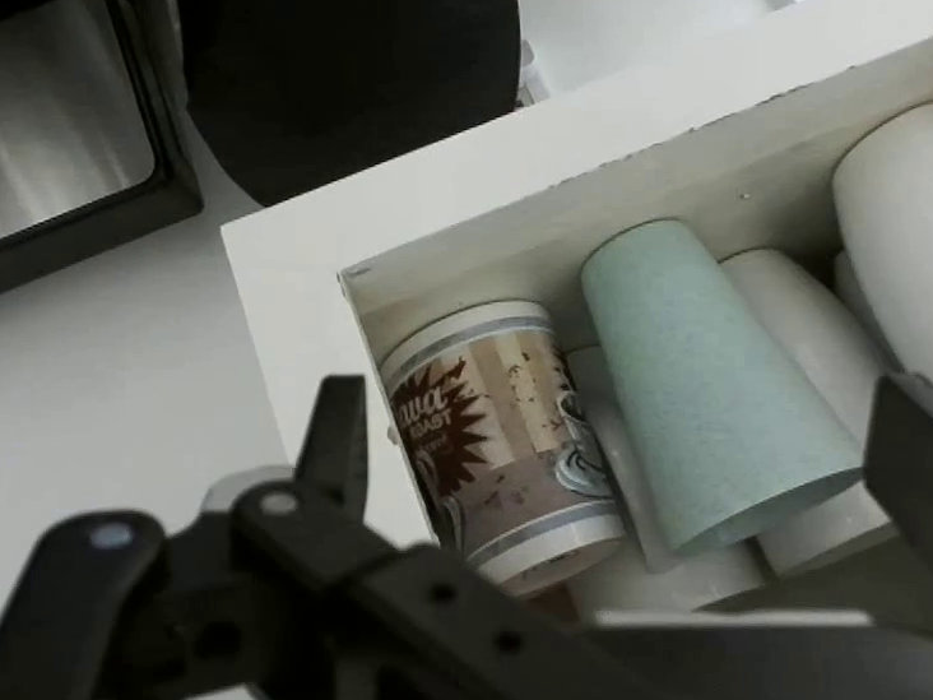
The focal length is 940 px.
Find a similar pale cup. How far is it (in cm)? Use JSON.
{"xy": [705, 384], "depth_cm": 36.6}
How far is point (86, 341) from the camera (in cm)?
69.8
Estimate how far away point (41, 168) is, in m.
0.638
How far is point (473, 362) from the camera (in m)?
0.406
